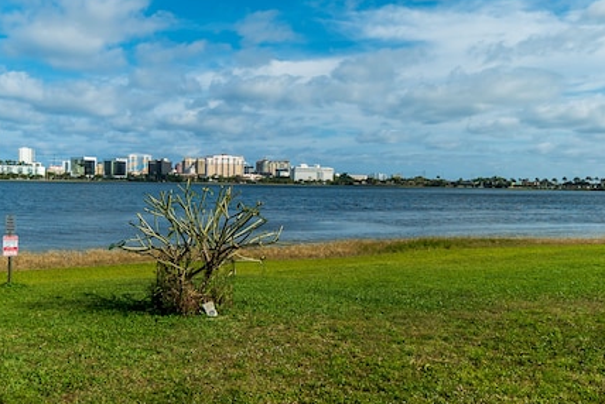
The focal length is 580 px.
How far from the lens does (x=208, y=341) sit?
394 inches

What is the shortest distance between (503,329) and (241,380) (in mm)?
5431

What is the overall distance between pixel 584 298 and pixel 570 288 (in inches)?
61.0

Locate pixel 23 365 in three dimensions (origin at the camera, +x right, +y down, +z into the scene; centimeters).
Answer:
(-415, 243, 835)

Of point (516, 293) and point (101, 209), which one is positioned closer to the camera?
point (516, 293)

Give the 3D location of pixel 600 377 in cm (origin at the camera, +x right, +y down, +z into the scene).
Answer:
(394, 234, 810)

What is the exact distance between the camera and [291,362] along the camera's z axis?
28.6 ft

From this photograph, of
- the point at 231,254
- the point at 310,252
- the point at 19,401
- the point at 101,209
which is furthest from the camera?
the point at 101,209

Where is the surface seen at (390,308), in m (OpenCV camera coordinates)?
(1.94, 2.37, 13.09)

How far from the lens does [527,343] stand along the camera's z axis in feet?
32.4

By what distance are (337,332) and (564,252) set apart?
20101mm

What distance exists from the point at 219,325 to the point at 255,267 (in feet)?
44.9

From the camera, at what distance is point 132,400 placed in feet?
23.0

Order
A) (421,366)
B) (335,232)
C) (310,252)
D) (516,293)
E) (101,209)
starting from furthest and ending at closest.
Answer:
1. (101,209)
2. (335,232)
3. (310,252)
4. (516,293)
5. (421,366)

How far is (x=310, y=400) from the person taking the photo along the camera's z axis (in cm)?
711

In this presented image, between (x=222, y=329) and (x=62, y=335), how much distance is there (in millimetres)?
2913

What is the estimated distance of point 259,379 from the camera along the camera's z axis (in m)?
7.86

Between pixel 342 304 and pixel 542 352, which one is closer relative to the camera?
pixel 542 352

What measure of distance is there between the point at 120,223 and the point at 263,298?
146ft

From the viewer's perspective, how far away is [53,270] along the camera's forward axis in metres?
23.5

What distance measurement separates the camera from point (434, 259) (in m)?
26.6

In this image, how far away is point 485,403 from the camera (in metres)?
7.11

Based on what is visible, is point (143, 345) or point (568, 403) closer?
point (568, 403)
